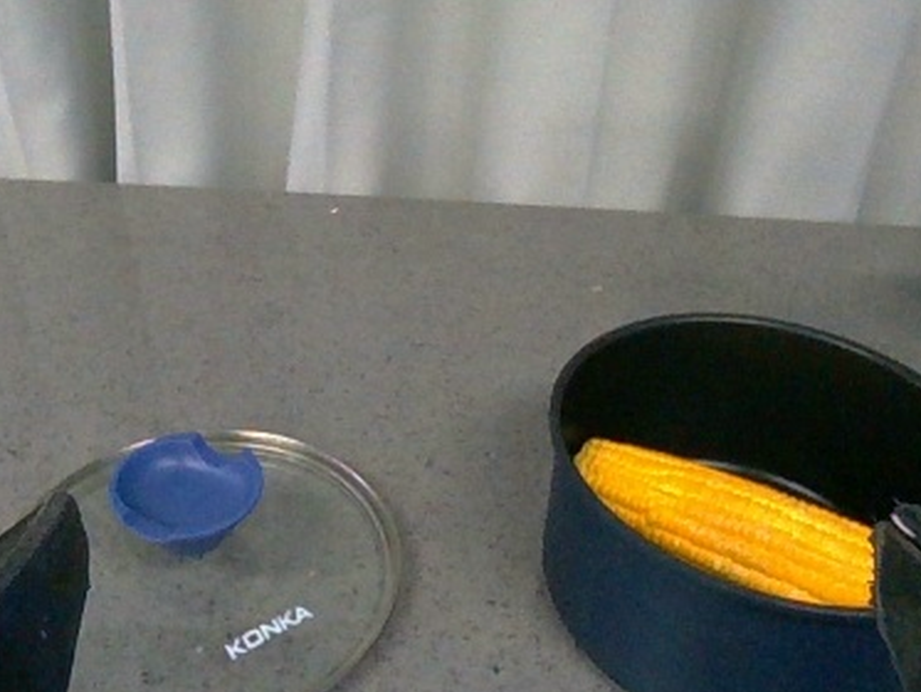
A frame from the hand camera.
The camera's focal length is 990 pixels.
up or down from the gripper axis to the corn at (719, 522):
down
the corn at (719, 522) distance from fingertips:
0.293 m
